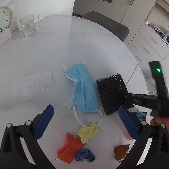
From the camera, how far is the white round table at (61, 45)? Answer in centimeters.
Estimated at 33.9 cm.
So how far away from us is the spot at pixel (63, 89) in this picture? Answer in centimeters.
Maybe 25.0 cm.
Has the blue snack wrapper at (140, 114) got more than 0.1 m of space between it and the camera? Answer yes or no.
yes
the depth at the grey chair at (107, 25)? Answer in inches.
Somewhere near 19.5 in.
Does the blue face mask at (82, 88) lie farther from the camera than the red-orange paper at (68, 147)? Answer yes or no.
yes
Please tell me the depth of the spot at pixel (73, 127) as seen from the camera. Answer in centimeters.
20.6 cm or so.
